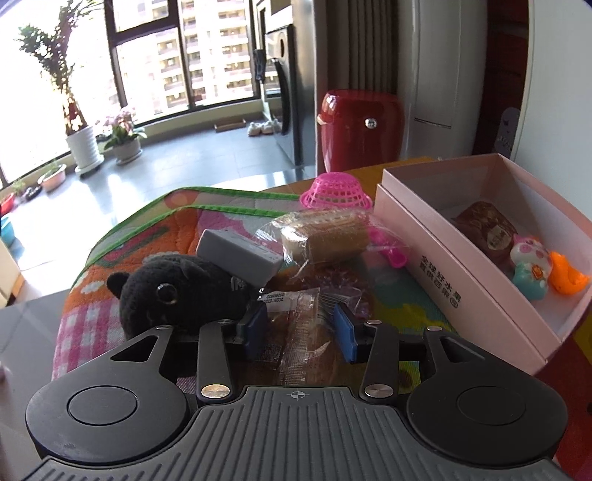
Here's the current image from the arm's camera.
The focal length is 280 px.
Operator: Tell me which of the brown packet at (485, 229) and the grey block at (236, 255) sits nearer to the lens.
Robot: the grey block
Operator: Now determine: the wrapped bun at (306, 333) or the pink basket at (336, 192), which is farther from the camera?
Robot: the pink basket
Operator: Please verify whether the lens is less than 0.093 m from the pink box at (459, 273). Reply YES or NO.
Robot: NO
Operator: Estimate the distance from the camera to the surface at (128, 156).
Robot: 2.045 m
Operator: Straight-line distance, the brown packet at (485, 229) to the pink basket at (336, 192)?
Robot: 0.162 m
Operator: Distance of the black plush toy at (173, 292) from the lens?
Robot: 0.121 m
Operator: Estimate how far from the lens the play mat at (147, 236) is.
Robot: 0.276 m
